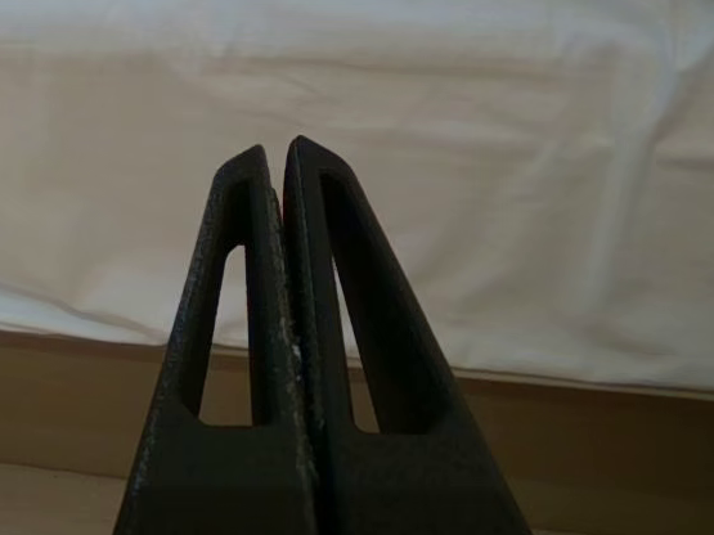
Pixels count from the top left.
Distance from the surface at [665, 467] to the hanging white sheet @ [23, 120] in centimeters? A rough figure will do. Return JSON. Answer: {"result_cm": 59}
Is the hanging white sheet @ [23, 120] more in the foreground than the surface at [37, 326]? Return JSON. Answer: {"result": true}
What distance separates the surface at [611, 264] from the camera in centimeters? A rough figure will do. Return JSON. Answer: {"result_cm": 54}
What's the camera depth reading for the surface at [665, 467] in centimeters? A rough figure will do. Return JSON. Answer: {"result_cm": 77}
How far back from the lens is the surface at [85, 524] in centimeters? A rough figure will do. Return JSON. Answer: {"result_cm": 82}
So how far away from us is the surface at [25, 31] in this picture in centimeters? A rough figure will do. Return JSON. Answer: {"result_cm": 47}
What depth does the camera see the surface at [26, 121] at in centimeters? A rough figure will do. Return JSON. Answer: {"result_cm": 50}
